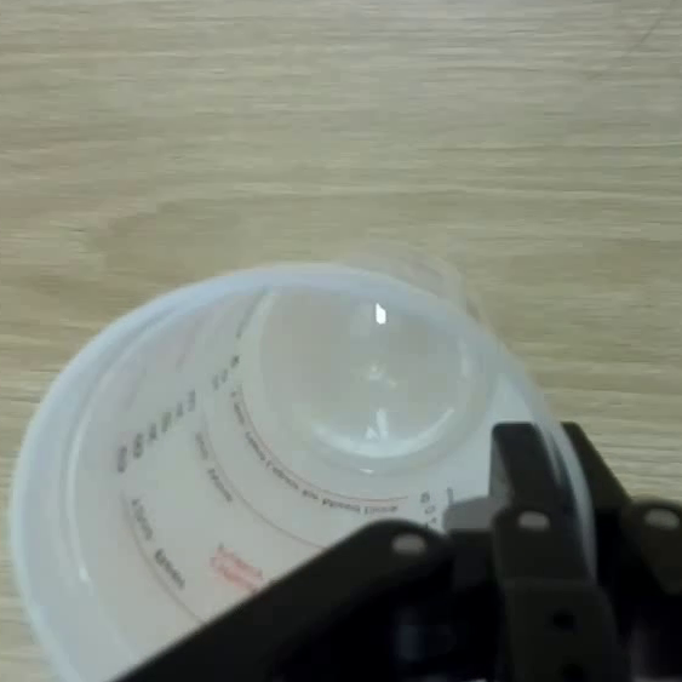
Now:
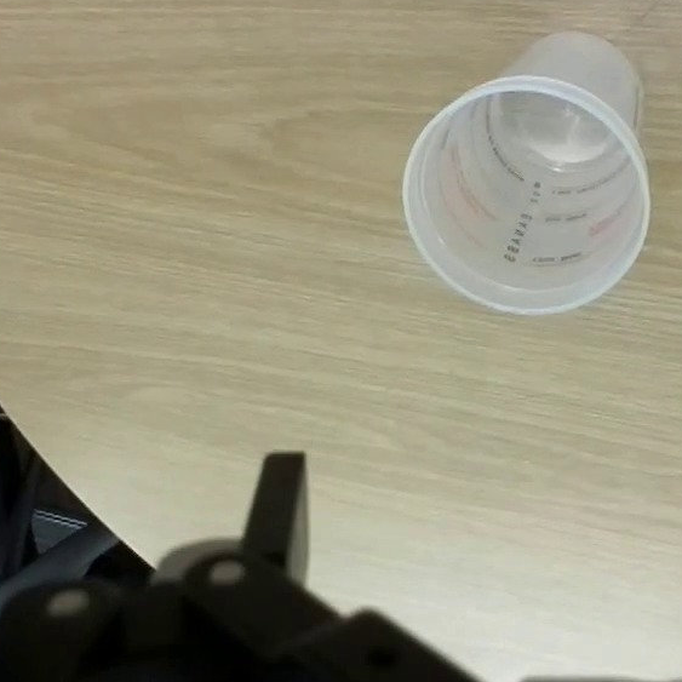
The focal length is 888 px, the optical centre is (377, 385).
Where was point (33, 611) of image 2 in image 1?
on the gripper
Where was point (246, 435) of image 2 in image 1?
out of view
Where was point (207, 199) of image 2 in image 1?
[4, 348]
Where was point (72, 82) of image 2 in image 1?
out of view
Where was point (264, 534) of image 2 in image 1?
on the gripper
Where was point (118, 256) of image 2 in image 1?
out of view
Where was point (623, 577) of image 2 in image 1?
out of view
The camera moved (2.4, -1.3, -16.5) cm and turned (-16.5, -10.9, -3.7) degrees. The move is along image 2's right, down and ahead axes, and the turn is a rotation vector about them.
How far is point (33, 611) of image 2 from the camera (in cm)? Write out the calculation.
In image 1: it moves with the camera, so can't triangulate
Depth ≈ 10.3 cm
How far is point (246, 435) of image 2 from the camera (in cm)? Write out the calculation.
In image 1: out of view, so can't triangulate
Depth ≈ 60.5 cm
